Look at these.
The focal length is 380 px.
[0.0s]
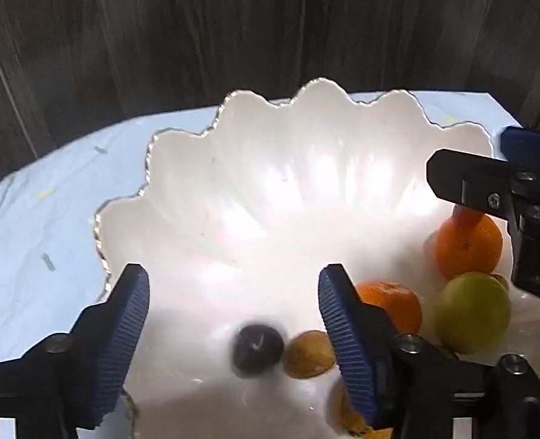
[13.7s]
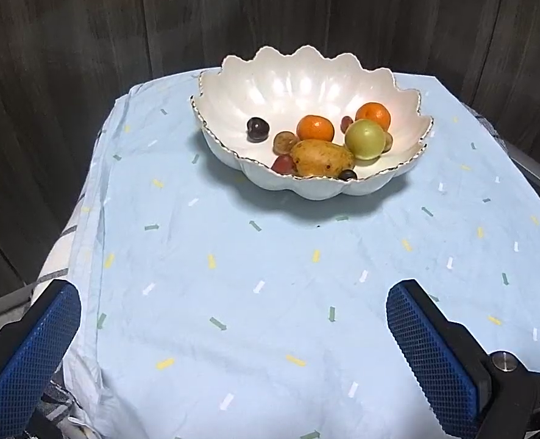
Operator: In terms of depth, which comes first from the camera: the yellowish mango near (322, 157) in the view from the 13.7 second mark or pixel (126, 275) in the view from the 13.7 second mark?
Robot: Pixel (126, 275) in the view from the 13.7 second mark
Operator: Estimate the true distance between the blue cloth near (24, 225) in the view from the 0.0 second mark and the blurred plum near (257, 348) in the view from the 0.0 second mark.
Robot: 0.193 meters
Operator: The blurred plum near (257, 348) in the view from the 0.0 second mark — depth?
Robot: 0.185 meters
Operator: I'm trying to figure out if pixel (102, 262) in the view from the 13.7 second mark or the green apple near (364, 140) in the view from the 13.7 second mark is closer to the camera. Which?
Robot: Pixel (102, 262) in the view from the 13.7 second mark
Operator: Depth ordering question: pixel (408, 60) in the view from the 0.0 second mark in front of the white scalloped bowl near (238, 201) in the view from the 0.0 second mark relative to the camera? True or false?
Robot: False
